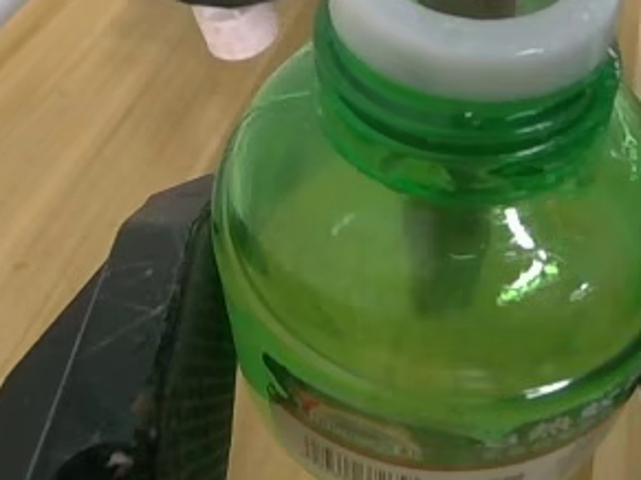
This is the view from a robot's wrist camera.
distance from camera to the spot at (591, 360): 2.7 inches
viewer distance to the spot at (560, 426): 2.8 inches
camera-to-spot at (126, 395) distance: 2.5 inches
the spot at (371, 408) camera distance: 2.8 inches
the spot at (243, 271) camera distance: 2.9 inches
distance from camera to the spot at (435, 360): 2.7 inches
